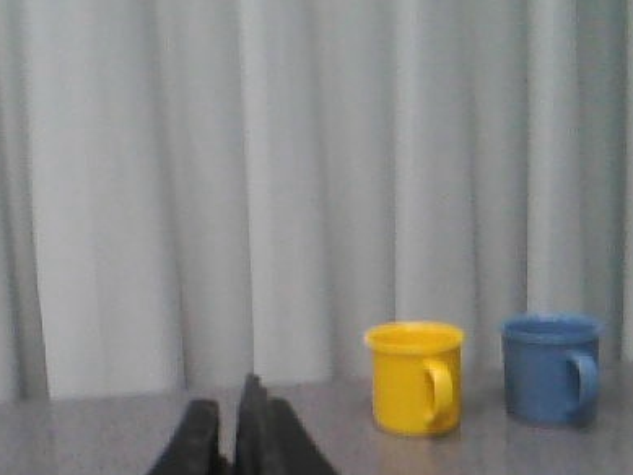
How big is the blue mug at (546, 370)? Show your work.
Real size: about 6.9 cm
Opposite edges: (505, 370), (598, 370)
Size in the image = 598 - 505 = 93 px
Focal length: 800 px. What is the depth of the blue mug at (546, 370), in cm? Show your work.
Distance = focal length * real size / size in the image = 800 * 6.9 / 93 = 59.4 cm
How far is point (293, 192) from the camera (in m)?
0.730
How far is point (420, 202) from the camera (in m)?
0.733
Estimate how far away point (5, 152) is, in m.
0.741
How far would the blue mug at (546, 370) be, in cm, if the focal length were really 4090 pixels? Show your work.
Distance = focal length * real size / size in the image = 4090 * 6.9 / 93 = 303.5 cm
